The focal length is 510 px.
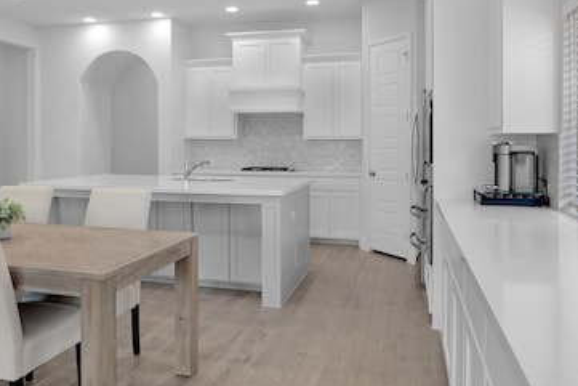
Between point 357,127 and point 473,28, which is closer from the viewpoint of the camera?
point 473,28

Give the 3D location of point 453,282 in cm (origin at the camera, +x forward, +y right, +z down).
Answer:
(227, 70, 37)

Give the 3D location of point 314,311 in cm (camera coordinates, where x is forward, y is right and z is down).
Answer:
(382, 18, 84)

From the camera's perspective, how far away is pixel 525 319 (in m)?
1.10

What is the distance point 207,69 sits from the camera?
669cm

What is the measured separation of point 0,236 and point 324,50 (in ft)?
16.5

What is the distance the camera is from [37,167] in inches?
273

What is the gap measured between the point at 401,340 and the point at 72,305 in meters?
1.94

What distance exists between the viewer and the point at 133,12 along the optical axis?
6078 millimetres

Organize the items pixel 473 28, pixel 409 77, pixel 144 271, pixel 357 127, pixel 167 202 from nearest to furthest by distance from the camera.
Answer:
pixel 144 271 → pixel 473 28 → pixel 167 202 → pixel 409 77 → pixel 357 127

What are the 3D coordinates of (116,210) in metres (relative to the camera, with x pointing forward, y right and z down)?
(3.26, -1.10, 0.11)

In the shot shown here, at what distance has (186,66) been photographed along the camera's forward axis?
266 inches

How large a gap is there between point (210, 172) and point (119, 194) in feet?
11.8

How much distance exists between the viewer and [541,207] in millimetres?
2935

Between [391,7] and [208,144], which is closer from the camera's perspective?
[391,7]

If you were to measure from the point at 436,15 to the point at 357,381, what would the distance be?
7.09 ft

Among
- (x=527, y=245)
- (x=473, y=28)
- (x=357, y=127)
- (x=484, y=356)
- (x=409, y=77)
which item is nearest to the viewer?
(x=484, y=356)

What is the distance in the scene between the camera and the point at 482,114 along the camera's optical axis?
3.14 meters

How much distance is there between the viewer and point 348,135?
626 centimetres

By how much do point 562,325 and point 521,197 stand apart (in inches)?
78.9

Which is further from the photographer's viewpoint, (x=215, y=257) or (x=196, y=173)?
(x=196, y=173)

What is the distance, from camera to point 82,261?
212cm

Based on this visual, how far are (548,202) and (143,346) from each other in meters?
2.50
